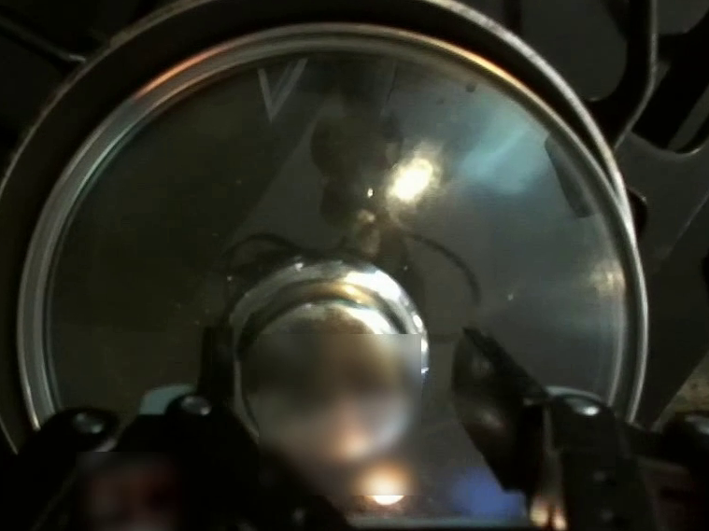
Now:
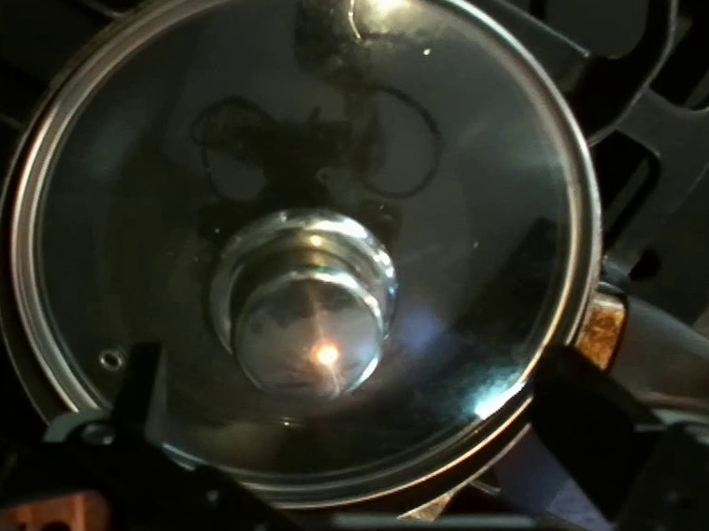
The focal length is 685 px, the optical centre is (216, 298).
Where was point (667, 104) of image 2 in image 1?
[650, 146]
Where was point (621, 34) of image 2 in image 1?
[600, 78]
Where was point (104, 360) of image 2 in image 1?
hidden
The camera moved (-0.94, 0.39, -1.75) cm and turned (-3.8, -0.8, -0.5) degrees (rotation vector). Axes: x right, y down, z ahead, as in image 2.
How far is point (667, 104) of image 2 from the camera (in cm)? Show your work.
Match in image 1: (650, 146)
Lens distortion: small
With the camera's turn undone = (650, 146) rotated by (3.8, 0.8, 0.5) degrees = (673, 100)
Parallax in x = 673 - 667 = 6 px, too small to triangulate
Depth ≈ 27.3 cm
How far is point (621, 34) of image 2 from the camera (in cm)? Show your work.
Match in image 1: (600, 78)
Lens distortion: small
With the camera's turn undone = (600, 78) rotated by (3.8, 0.8, 0.5) degrees = (624, 28)
Parallax in y = 28 - 34 = -6 px, too small to triangulate
Depth ≈ 30.3 cm
